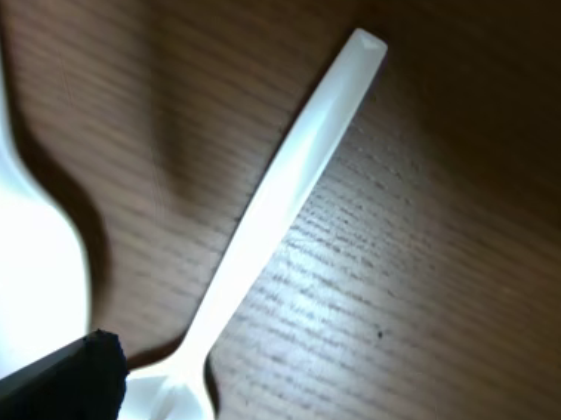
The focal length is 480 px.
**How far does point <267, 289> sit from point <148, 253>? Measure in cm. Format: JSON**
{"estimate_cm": 3.3}

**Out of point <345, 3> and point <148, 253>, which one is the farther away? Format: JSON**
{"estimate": "point <148, 253>"}

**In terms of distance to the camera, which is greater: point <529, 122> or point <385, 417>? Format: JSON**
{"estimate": "point <385, 417>"}

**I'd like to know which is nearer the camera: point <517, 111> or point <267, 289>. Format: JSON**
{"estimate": "point <517, 111>"}

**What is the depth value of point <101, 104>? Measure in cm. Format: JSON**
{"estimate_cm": 12.1}

